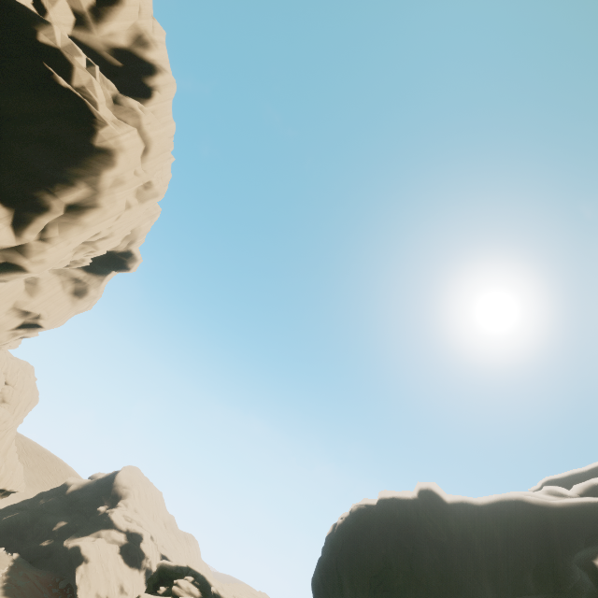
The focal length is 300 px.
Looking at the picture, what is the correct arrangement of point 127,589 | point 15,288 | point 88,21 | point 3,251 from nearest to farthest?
point 88,21, point 3,251, point 15,288, point 127,589

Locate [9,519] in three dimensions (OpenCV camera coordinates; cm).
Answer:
(-5873, 4487, 6072)

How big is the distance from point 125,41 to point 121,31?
65 cm

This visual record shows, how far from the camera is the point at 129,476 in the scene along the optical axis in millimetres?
75500

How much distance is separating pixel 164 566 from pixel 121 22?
3865cm

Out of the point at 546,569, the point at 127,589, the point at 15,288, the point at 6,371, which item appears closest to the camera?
the point at 546,569

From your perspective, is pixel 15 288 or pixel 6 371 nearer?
pixel 15 288

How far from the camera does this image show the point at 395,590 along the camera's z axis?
2372 cm

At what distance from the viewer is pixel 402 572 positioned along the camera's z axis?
24.6 m

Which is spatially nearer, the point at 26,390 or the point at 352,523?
the point at 352,523

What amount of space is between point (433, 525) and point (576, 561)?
36.9 feet

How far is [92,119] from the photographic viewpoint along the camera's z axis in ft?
64.1

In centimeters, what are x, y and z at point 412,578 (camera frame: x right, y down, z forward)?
(896, 2208, 2359)

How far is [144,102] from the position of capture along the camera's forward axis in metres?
26.0

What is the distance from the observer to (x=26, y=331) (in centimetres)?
3650

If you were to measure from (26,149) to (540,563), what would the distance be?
42440mm

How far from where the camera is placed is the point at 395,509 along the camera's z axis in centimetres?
2872

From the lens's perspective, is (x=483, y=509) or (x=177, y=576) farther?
(x=483, y=509)

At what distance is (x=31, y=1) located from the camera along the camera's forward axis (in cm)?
1797

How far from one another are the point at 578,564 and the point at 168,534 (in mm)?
82661

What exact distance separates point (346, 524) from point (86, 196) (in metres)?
38.2

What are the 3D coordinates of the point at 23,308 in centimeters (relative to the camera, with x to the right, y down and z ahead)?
(-3106, 111, 3375)

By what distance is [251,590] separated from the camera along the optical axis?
21.8 m
